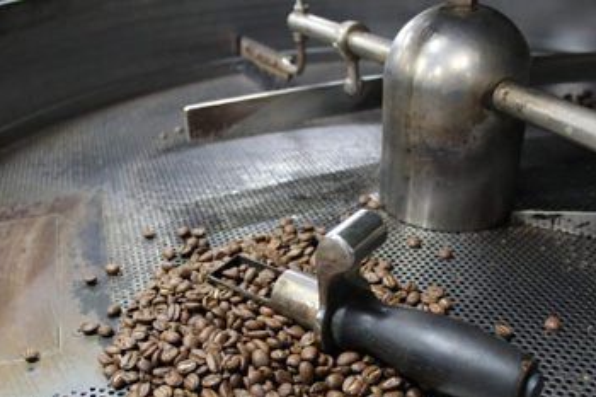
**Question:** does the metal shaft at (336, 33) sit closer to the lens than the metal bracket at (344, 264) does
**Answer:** No.

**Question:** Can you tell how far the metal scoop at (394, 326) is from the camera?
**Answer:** Roughly 56.8 cm.

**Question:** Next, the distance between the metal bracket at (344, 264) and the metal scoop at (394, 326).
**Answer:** Roughly 4.7 cm.

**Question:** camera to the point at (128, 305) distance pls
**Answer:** Roughly 66.9 cm.

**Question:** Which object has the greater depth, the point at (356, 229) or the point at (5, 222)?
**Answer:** The point at (5, 222).

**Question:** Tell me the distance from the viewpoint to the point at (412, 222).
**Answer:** Roughly 72.9 cm.

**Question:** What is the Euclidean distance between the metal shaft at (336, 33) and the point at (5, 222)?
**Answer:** Roughly 30.5 cm.

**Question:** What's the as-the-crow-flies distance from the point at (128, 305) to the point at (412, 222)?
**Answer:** Roughly 21.7 cm.

